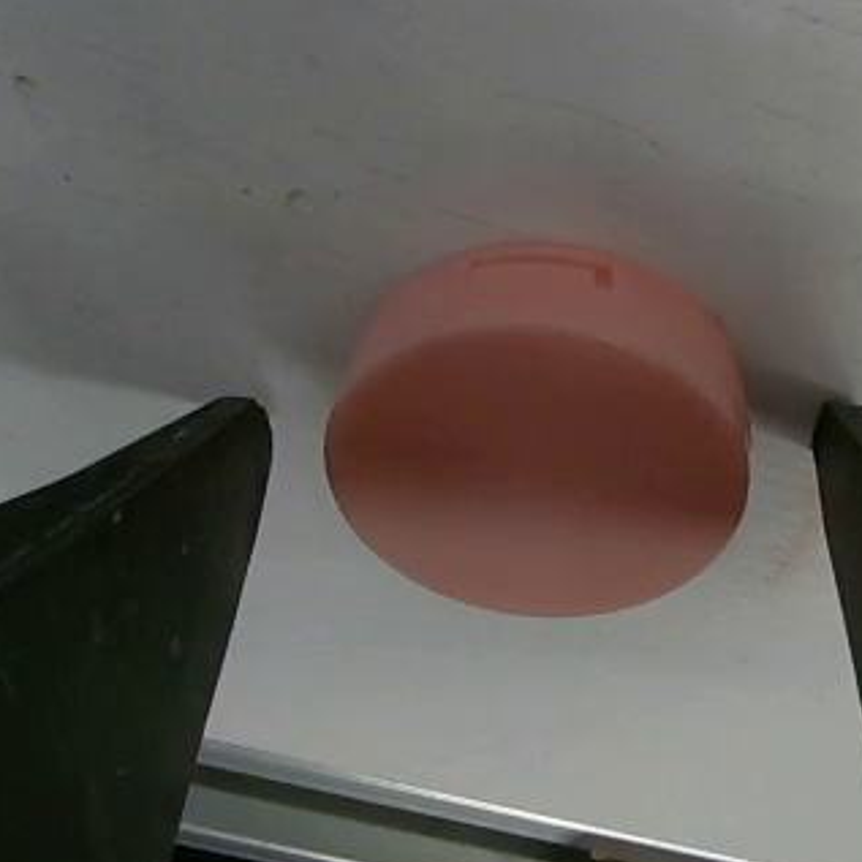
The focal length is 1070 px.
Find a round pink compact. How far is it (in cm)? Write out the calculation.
Position in the image: (537, 436)
Edges: (331, 418), (749, 440)
Span in the image = √((749 − 331)² + (440 − 418)²) = 419 px
True span ≈ 5.2 cm
Depth = focal length × true span / span in the image = 1070 × 5.2 / 419 = 13.3 cm
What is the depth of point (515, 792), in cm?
21.8
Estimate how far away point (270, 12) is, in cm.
11.9
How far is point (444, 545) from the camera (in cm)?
14.7
